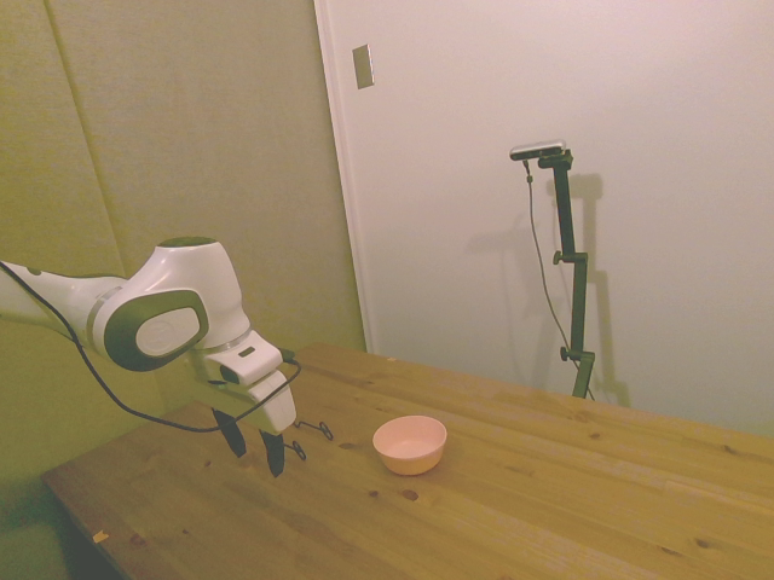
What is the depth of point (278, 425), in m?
0.595
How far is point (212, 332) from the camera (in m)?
0.579
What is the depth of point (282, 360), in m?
0.608
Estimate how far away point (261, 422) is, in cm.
61.2
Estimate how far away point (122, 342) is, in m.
0.492
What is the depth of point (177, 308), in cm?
52.0
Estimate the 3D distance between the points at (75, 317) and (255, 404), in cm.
23.1
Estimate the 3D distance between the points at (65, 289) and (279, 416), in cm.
29.1
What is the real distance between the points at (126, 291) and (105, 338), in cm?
5.4
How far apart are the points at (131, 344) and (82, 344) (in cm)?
11.1
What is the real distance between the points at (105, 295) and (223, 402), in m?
0.219
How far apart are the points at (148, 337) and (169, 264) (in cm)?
8.9
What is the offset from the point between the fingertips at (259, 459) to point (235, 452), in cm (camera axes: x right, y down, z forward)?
-4.1, -0.6, 1.4
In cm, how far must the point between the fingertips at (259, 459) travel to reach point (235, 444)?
4.6
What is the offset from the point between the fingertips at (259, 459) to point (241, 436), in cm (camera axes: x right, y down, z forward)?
-3.3, -2.9, 1.9
